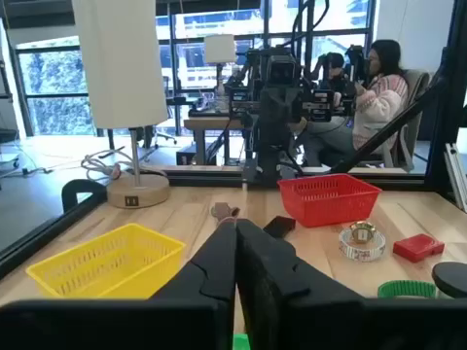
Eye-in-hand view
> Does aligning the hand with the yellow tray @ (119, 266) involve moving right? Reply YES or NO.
NO
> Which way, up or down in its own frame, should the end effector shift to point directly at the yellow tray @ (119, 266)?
For pointing at the yellow tray @ (119, 266), the required vertical shift in the end effector's frame is down.
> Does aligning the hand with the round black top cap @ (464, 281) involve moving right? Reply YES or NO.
YES
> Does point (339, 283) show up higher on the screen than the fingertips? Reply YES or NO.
NO.
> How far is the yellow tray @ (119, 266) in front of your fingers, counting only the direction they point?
Estimated 27 cm.
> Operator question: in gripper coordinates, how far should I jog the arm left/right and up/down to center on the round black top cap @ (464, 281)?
Go 18 cm to the right and 10 cm down.
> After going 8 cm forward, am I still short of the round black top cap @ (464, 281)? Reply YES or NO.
YES
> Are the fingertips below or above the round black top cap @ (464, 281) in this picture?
The fingertips appear above the round black top cap @ (464, 281) in the picture.
